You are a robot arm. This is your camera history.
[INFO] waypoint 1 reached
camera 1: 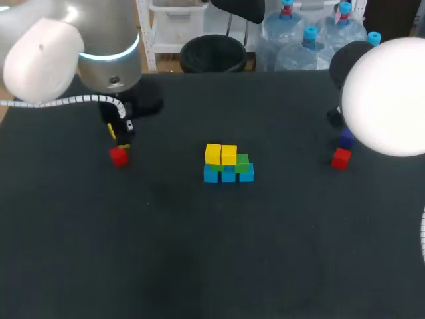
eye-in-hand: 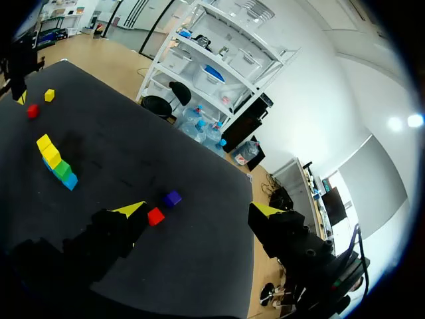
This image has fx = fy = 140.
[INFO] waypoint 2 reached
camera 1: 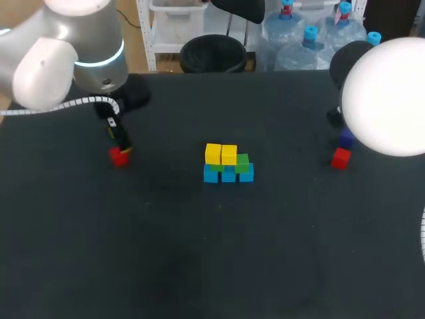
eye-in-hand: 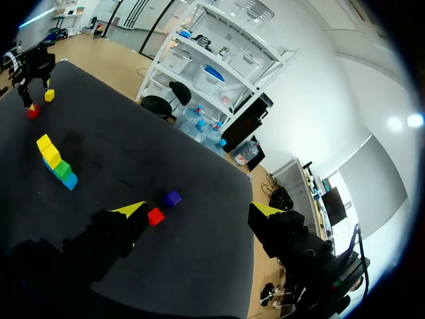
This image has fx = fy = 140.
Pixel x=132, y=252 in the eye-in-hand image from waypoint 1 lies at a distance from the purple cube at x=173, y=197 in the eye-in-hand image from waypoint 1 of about seventeen centimetres.
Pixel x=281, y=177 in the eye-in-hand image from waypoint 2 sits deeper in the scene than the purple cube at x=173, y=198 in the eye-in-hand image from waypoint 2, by two hundred twenty-nine centimetres.
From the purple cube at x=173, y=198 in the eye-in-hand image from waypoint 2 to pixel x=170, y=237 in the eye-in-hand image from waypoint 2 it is ten centimetres.
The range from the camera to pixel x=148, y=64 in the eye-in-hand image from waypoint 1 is two hundred forty centimetres.
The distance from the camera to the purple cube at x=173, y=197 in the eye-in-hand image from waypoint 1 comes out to thirty-two centimetres.
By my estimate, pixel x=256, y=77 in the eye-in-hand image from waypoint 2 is one hundred fifty-seven centimetres from the camera.
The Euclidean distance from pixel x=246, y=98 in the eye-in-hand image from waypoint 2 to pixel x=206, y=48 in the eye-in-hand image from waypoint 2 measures eighty-seven centimetres.
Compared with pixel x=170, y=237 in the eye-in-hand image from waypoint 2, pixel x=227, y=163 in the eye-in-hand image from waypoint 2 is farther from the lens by thirty-two centimetres.
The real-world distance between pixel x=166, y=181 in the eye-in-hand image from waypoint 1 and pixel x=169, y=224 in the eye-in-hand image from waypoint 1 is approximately twelve centimetres.
